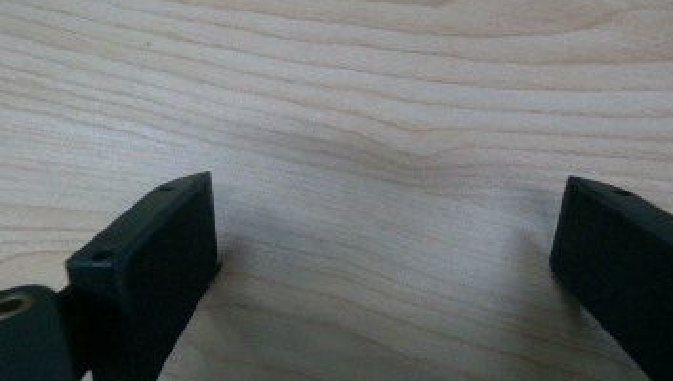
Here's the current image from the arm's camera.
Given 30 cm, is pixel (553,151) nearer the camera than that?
yes
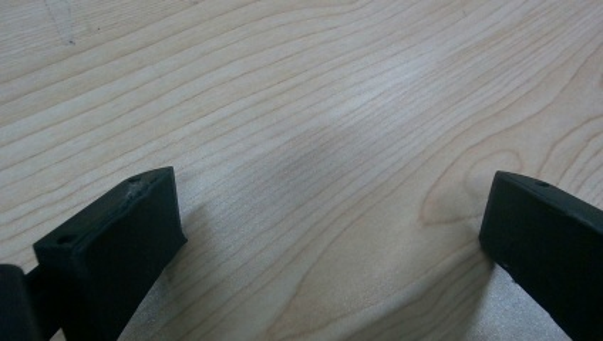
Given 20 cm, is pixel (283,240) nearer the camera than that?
yes
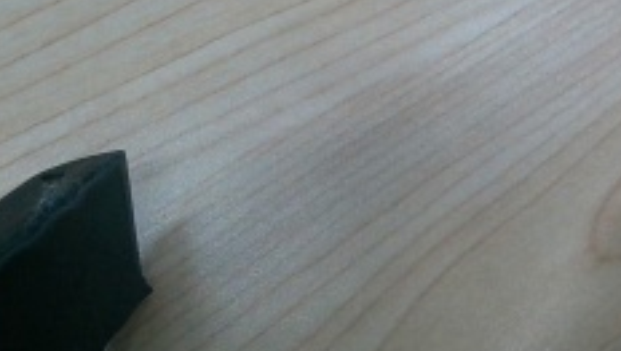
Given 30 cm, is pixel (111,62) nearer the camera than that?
yes
